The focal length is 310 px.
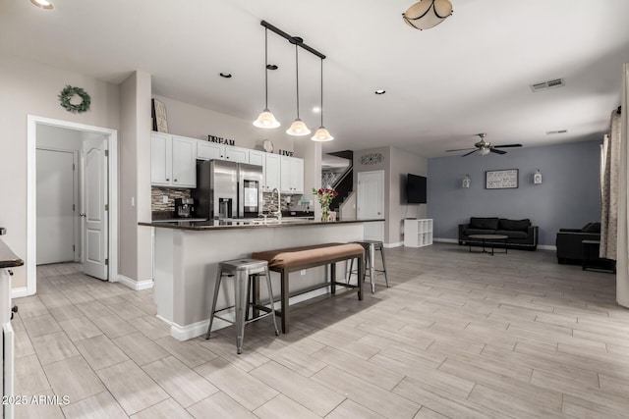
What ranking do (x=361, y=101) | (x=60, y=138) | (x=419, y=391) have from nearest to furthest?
(x=419, y=391), (x=361, y=101), (x=60, y=138)

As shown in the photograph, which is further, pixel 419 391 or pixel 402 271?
pixel 402 271

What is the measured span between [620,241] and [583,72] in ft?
6.94

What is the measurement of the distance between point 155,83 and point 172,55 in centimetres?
102

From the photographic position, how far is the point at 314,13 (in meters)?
2.79

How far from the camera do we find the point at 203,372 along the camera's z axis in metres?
2.08

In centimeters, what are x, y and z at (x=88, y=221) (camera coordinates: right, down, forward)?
(-350, 18, 487)

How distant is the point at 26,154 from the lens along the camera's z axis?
374cm

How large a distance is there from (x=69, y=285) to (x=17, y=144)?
191 centimetres

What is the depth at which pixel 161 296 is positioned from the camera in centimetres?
293

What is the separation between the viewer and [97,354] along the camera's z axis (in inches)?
90.7

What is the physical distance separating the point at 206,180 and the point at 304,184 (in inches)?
97.4

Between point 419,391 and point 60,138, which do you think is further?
point 60,138

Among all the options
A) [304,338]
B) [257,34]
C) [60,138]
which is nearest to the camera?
[304,338]

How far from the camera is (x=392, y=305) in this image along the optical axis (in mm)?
3531

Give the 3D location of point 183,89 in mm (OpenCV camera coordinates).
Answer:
(-1918, -1752, 4578)

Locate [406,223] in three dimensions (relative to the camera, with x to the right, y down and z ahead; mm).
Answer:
(2654, 397, 9047)

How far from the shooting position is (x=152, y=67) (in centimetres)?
386

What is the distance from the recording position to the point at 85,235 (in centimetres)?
515

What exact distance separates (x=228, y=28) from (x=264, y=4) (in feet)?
1.78

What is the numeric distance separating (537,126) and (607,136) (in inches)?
44.7

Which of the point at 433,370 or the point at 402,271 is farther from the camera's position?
the point at 402,271

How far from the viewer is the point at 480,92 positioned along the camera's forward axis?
4.62 m
